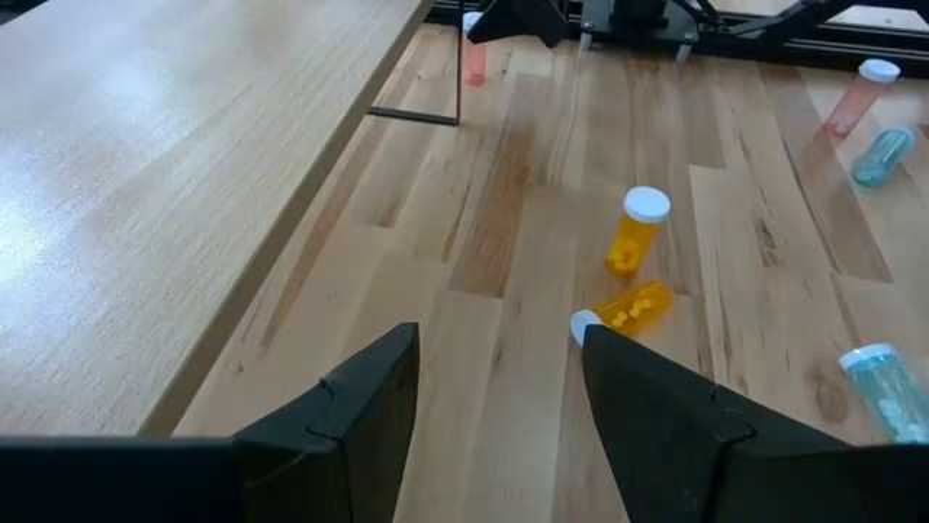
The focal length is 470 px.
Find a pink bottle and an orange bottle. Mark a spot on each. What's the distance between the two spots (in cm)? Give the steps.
Pink bottle: at (878, 71), depth ≈ 39.6 cm
Orange bottle: at (646, 204), depth ≈ 28.8 cm
Gap across the image ≈ 27.1 cm
Depth gap = 39.6 − 28.8 = 10.8 cm
Straight-line distance = √(gap across the image² + depth gap²) = √(27.1² + 10.8²) = 29.2 cm
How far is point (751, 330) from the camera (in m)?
0.304
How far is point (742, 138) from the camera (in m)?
0.435
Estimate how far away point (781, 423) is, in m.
0.064
